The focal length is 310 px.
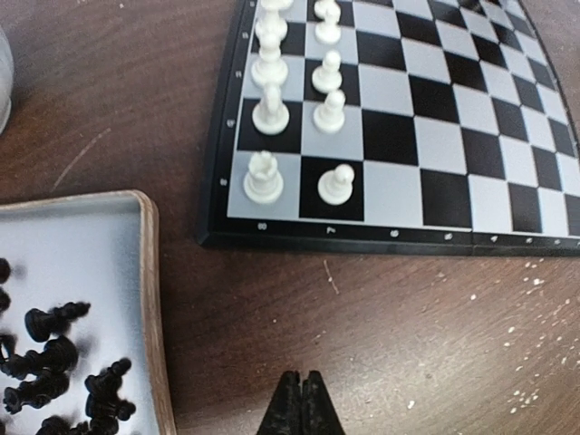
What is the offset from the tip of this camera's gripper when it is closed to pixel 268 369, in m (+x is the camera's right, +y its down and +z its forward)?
(-0.016, 0.019, 0.049)

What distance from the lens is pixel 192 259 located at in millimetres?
148

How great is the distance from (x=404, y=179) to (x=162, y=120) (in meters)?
0.140

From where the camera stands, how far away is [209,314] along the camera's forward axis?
0.473 feet

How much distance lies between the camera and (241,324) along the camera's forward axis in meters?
0.145

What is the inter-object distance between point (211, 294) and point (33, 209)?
12.5cm

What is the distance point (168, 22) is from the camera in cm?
17.4

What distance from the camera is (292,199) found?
141 millimetres

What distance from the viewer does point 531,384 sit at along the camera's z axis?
0.498 feet

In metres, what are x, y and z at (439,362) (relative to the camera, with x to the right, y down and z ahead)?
(0.081, 0.077, 0.150)

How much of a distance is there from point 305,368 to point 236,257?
6.6 centimetres

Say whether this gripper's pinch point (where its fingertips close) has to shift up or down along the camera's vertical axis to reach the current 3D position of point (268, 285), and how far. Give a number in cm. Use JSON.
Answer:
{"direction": "up", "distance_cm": 2.4}

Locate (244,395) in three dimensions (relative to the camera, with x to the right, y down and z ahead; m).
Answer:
(-0.027, 0.086, 0.138)

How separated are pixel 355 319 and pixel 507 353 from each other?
11.1 cm

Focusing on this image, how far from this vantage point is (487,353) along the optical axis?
153 mm

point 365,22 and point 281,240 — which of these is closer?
point 281,240

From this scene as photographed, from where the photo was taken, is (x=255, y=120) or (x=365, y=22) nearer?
(x=255, y=120)

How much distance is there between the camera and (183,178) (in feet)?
0.508

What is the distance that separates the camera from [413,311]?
0.154 m

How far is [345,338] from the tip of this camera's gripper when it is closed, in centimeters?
6.0

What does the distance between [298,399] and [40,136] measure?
0.721ft

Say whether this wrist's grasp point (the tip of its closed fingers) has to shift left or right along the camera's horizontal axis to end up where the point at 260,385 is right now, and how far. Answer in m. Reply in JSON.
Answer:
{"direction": "left", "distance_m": 0.020}

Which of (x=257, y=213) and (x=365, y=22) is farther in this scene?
(x=365, y=22)

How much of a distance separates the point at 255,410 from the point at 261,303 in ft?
0.189

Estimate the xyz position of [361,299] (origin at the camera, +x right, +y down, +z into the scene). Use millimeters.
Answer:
(33, 38, 153)
